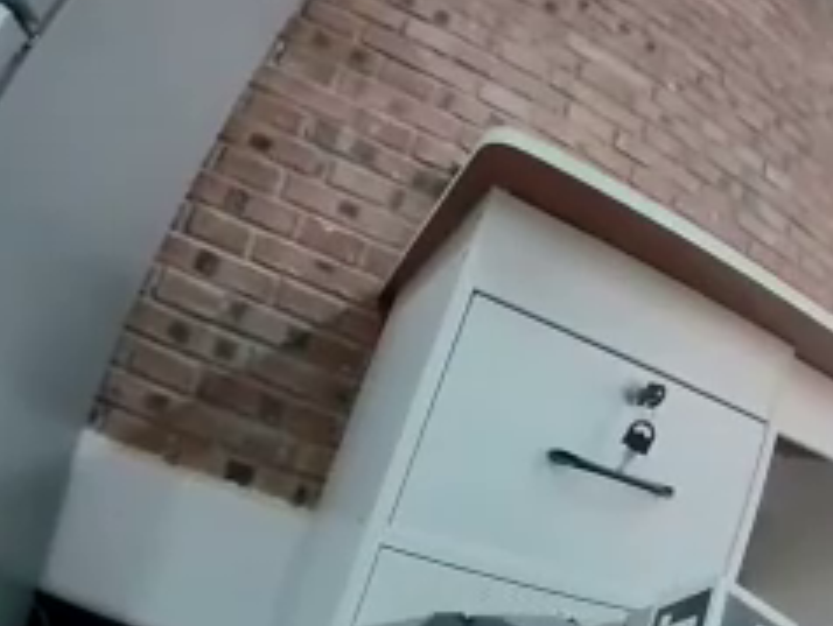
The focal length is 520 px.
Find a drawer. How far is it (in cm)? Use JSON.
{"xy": [526, 393], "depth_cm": 38.2}
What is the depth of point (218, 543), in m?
0.765
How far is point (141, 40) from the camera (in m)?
0.406
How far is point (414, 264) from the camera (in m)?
0.626
